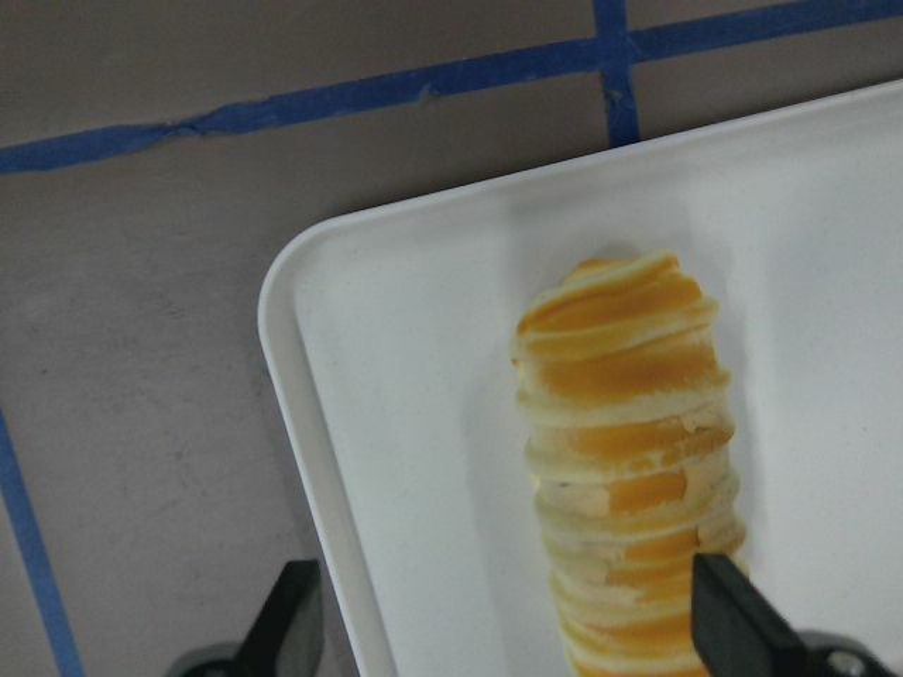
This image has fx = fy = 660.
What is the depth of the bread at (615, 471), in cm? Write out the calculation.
Physical span ≈ 6.1 cm
Edges: (532, 480), (730, 459)
Span in the image = sqrt((730 - 532)^2 + (480 - 459)^2) = 199 px
Distance = focal length * physical span / span in the image = 660 * 6.1 / 199 = 20.2 cm
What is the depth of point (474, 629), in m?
0.248
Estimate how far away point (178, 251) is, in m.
0.223
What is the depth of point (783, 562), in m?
0.241
